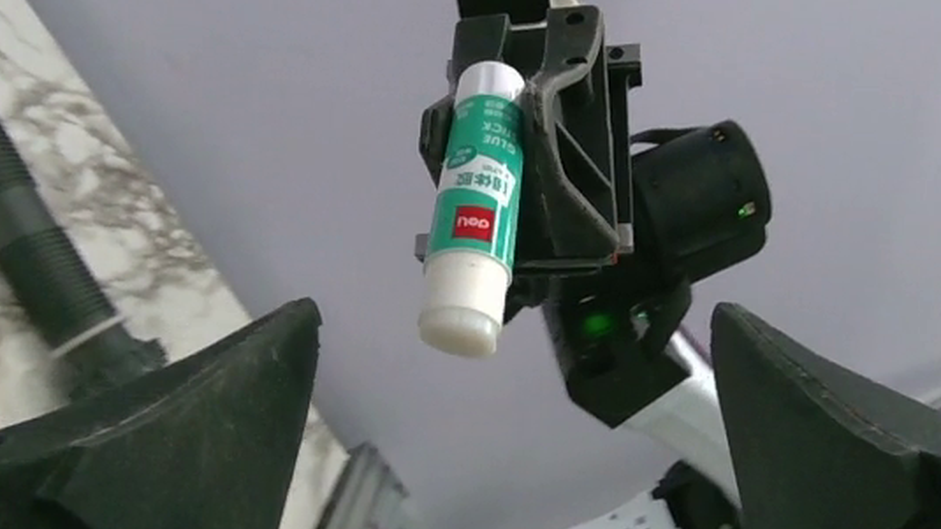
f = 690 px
How much more must the gripper move forward for its fingers to be level with the glue stick? Reply in plain English.
Answer:
Around 1.2 cm to go.
Sideways distance, fingertips to the glue stick? Reply in plain English.
Answer:
For the glue stick: 0.9 cm to the left.
